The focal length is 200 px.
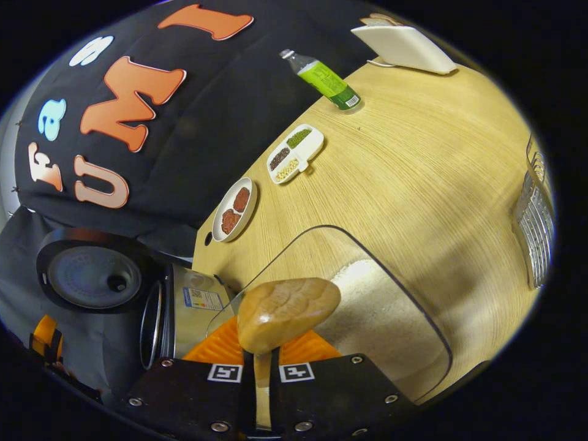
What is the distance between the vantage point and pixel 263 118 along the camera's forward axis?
0.547 metres

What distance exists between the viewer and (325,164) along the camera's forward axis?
361 millimetres

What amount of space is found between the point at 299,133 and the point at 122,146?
0.606 m

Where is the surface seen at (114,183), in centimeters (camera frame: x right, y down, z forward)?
(-71.8, -18.5, 53.6)

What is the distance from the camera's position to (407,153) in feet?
0.755

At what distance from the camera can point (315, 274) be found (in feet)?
0.851

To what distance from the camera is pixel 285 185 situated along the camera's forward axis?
17.16 inches

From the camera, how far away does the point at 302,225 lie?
33.5cm

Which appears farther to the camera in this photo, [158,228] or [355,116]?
[158,228]

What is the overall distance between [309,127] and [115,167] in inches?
27.99

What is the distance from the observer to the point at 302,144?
0.428 metres

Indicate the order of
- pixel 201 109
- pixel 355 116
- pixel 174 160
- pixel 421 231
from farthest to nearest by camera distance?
pixel 174 160, pixel 201 109, pixel 355 116, pixel 421 231

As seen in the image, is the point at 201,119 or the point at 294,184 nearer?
the point at 294,184

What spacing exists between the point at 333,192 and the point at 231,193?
398mm

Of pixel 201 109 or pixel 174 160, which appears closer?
pixel 201 109

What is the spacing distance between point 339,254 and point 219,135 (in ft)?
1.836

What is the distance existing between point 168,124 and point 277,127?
1.181 ft

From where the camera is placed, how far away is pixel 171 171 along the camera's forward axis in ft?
1.973

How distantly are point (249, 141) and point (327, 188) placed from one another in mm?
413

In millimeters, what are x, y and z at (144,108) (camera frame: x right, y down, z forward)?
(-438, -415, 380)

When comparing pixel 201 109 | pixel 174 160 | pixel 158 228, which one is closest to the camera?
pixel 201 109

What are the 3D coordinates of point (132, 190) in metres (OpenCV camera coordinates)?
(-0.653, -0.149, 0.599)

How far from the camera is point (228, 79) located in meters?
0.413
